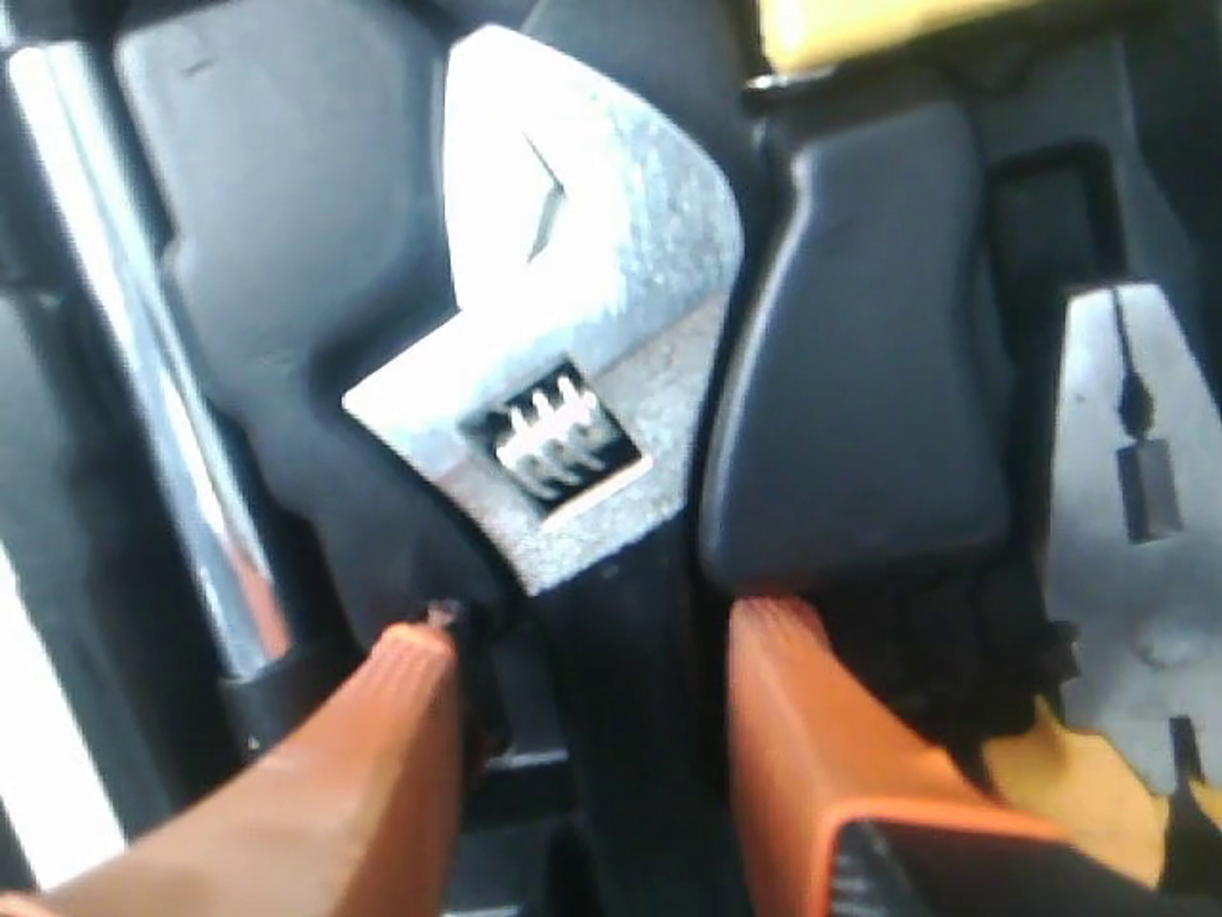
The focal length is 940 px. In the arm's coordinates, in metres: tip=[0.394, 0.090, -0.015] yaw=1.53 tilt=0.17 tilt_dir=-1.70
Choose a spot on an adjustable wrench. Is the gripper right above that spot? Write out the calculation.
Adjustable wrench: at (573, 365)
Going straight down, the gripper lands at: (604, 670)
Gap right in the picture ≈ -0.003 m
Gap up in the picture ≈ 0.043 m
Picture right, in the arm's axes = (cos(yaw), sin(yaw)) = (cos(1.53), sin(1.53)) = (0.041, 0.999)
Picture up, in the arm's axes = (-sin(yaw), cos(yaw)) = (-0.999, 0.041)
Move = gap right · picture right + gap up · picture up = -0.003 · (0.041, 0.999) + 0.043 · (-0.999, 0.041) = (-0.043, -0.001) m
Target = tip + move = (0.394, 0.090) + (-0.043, -0.001) = (0.351, 0.089) m
Length of the move = √((-0.043)² + (-0.001)²) = 0.043 m
Lined up (within 0.02 m)? 0.043 ≥ 0.02, so no
